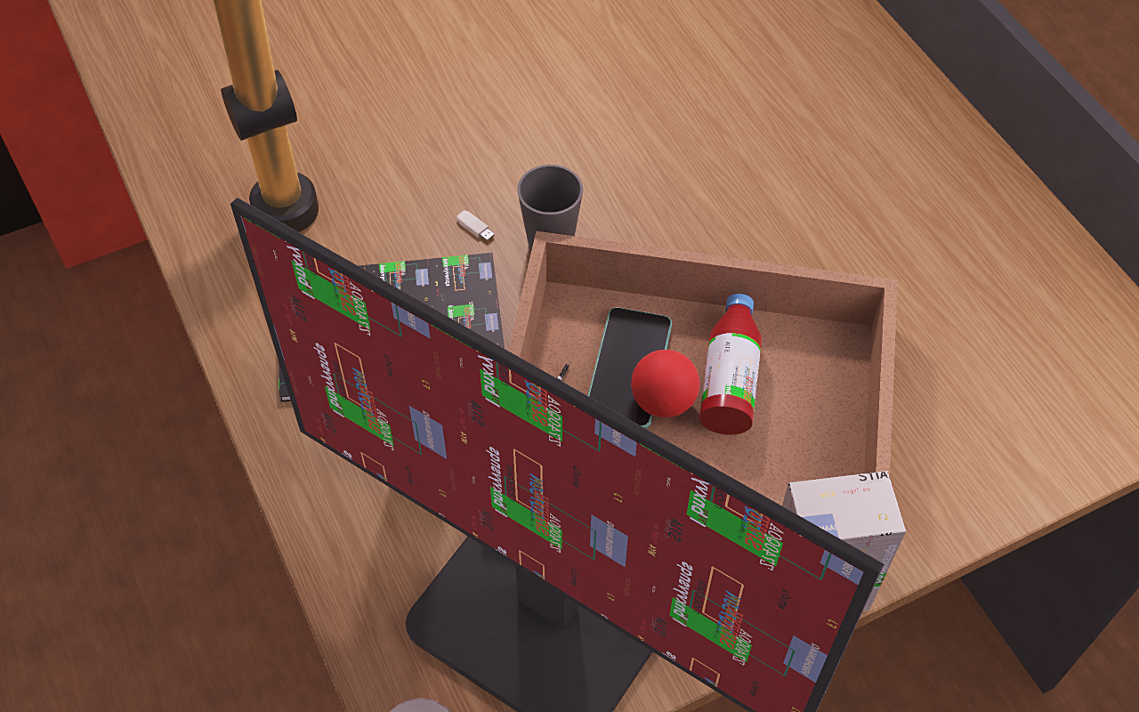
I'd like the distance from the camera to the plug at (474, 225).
1.60 meters
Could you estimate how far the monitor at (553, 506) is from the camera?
1.10 meters
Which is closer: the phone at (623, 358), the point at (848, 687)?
the phone at (623, 358)
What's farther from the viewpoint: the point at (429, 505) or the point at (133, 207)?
the point at (133, 207)
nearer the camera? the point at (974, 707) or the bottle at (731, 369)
the bottle at (731, 369)
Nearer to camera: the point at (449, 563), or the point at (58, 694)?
the point at (449, 563)
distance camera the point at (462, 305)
1.54 meters
